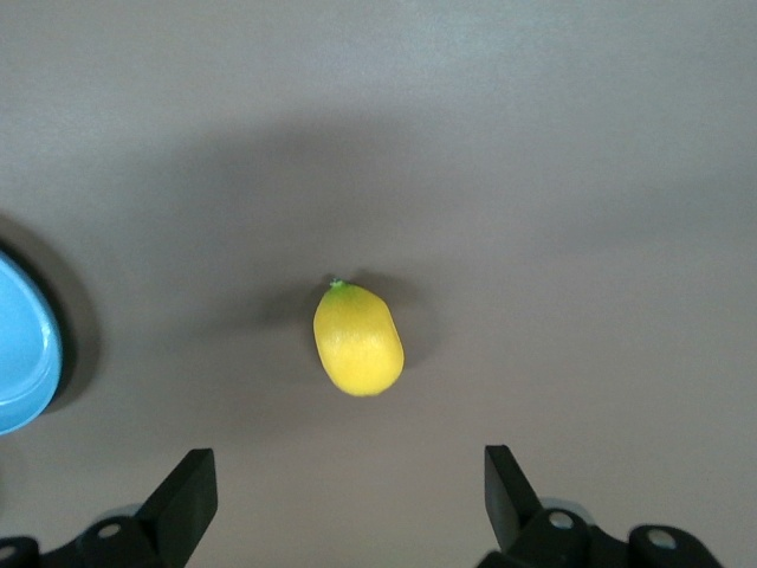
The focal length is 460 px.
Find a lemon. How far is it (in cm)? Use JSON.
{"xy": [358, 343], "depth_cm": 31.4}
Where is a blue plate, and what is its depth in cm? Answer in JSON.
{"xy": [30, 331], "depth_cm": 36.5}
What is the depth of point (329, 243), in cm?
34.6
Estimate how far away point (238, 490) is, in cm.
44.4
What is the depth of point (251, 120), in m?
0.313
